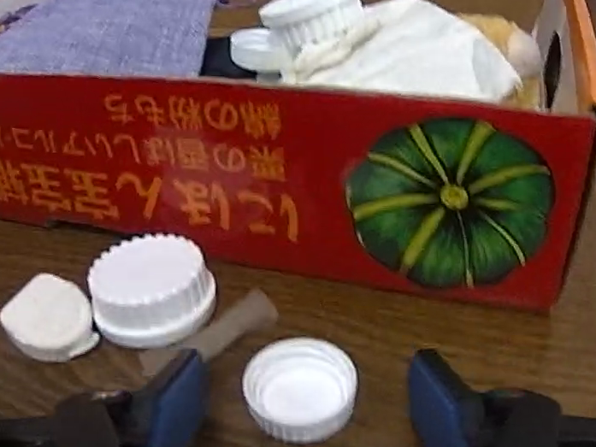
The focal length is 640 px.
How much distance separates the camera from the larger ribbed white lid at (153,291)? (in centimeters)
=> Approx. 18.6 centimeters.
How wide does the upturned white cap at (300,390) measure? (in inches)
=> Approx. 1.2 inches.
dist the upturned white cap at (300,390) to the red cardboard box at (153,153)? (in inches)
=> Approx. 3.5 inches.
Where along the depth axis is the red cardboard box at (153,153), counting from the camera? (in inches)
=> Approx. 7.8 inches.
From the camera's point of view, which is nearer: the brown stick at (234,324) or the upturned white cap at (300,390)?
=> The upturned white cap.
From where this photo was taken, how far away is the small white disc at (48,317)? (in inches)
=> Approx. 7.3 inches.
